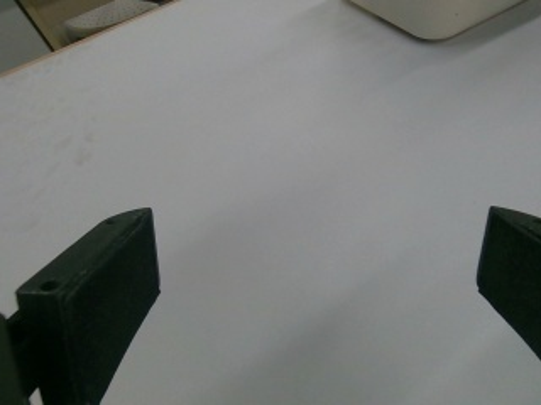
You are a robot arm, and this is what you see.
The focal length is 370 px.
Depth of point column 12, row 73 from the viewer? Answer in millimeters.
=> Depth: 355 millimeters.
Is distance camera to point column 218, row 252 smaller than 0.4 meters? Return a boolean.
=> true
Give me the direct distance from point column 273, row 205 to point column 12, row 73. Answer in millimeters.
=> Estimated: 321 millimeters.
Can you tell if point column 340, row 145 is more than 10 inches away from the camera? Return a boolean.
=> false
